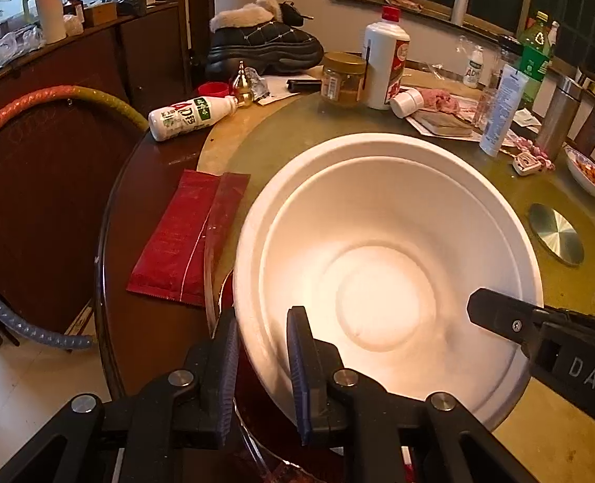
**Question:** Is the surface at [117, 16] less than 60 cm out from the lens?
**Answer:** No.

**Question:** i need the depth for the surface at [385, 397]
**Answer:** About 7.2 cm.

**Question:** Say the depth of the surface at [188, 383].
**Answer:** About 7.4 cm.

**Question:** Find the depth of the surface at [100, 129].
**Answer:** About 94.1 cm.

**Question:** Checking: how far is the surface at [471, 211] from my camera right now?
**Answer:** About 15.9 cm.

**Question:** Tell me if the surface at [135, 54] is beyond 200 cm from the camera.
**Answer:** No.

